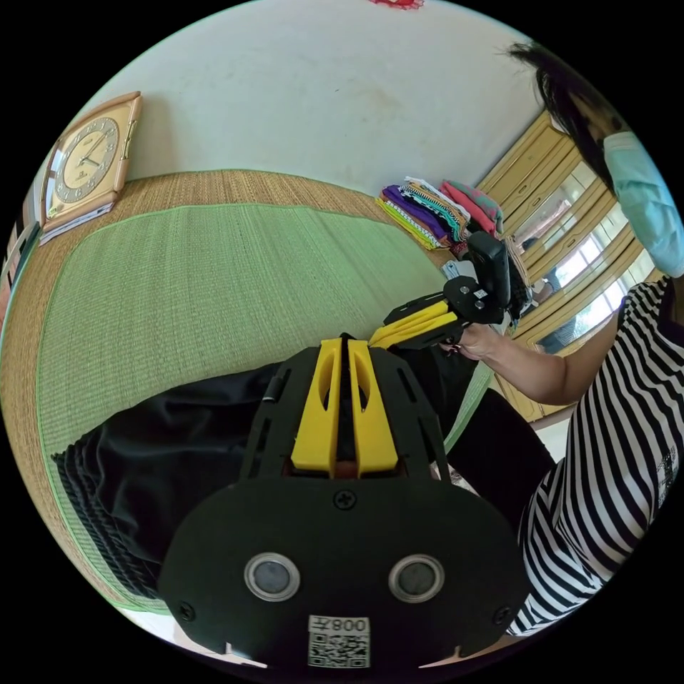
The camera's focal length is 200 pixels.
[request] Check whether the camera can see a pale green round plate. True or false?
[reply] False
[request] Point to a green mat, then give the depth in centimeters.
[reply] (x=214, y=285), 33.7 centimeters
[request] Please report the distance between the lens and the surface at (x=304, y=307). Measure in centimeters. Tell me briefly.
[reply] Roughly 40.6 centimeters.
[request] Looking at this photo, what's the depth of the surface at (x=229, y=214), in centimeters? Answer in a sentence.
[reply] Its depth is about 44.6 centimeters.
